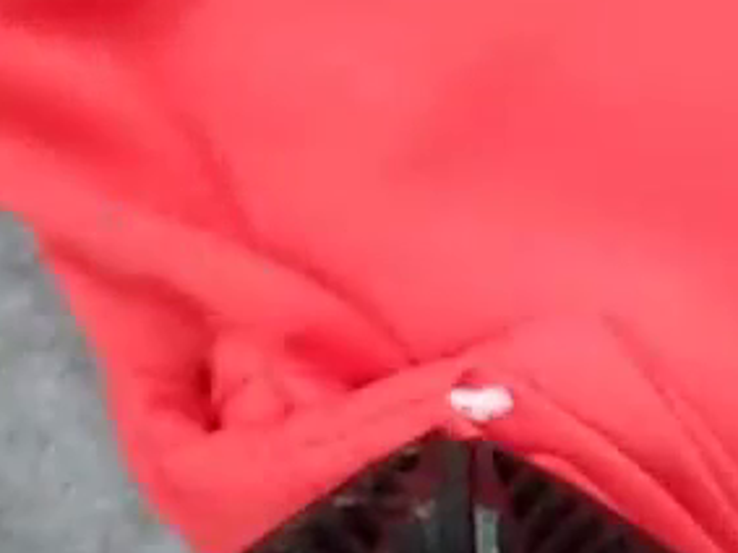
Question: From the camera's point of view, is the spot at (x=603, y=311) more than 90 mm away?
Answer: Yes.

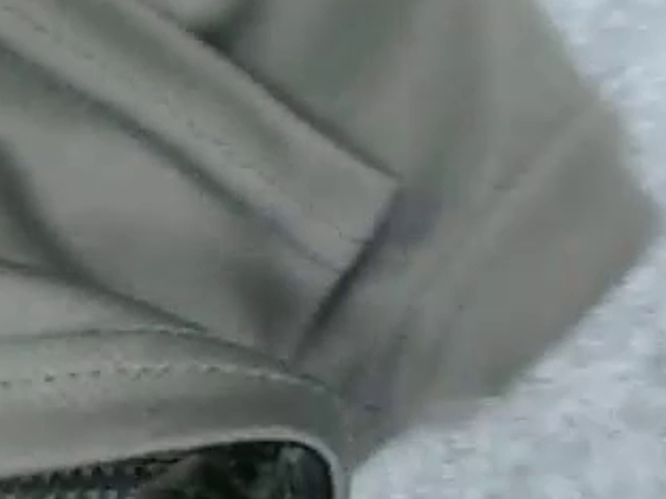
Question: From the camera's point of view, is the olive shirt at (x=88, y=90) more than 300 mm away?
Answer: No.

